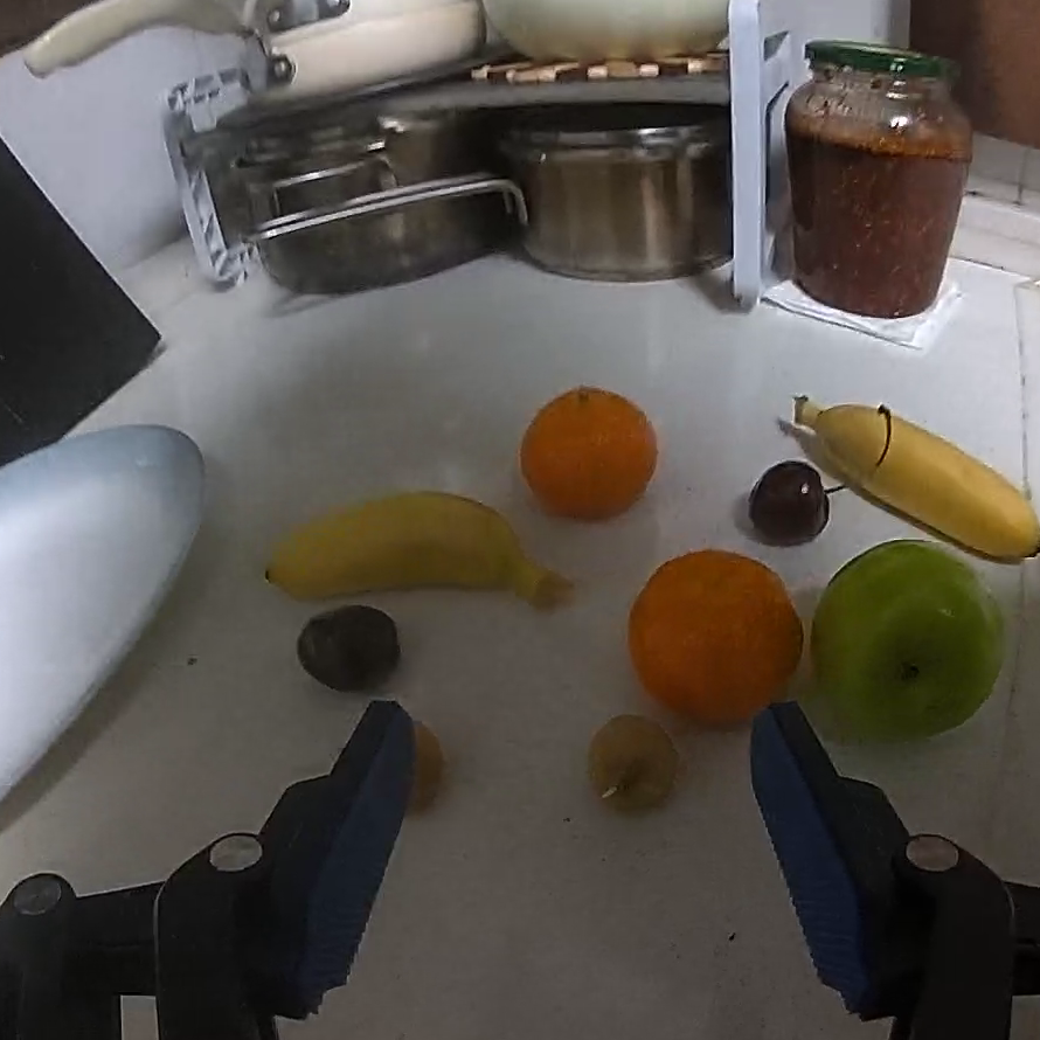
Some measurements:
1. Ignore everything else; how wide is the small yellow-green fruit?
24 millimeters
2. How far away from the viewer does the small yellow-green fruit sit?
166 millimeters
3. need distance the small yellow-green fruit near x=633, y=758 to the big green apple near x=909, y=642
71 millimeters
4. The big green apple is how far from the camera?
156 millimeters
